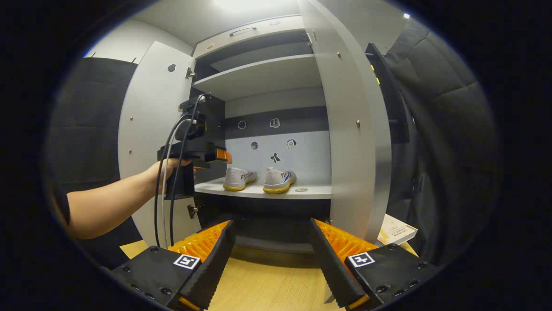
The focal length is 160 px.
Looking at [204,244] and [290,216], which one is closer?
[204,244]

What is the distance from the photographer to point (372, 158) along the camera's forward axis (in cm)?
10.2

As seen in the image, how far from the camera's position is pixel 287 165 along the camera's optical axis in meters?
0.655

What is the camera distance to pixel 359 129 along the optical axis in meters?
0.128

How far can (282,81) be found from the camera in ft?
1.801

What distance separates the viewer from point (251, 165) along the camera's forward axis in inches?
27.42

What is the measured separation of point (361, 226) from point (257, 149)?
0.605 meters

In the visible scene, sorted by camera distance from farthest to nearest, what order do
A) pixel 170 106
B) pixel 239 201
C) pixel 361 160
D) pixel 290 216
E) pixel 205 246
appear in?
1. pixel 239 201
2. pixel 290 216
3. pixel 170 106
4. pixel 361 160
5. pixel 205 246

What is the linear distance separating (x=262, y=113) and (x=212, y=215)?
1.843 feet

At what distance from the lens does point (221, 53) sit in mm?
475

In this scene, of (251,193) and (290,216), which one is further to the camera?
(290,216)

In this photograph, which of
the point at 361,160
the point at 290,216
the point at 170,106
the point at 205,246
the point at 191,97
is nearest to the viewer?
the point at 205,246

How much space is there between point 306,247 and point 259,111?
25.19 inches

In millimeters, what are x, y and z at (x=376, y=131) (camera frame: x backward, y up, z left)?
(-95, 21, -75)

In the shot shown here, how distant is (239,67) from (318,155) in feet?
1.637

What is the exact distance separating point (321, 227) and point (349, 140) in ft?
0.399

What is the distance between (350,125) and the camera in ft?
0.527

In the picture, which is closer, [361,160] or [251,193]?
[361,160]

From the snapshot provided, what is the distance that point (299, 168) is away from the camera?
25.33 inches

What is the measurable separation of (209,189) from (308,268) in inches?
17.46

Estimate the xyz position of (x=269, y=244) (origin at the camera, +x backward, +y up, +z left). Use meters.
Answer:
(-0.378, -0.298, 0.018)

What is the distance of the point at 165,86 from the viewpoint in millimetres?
355

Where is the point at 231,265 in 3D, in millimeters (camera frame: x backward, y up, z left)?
(-367, -427, 150)
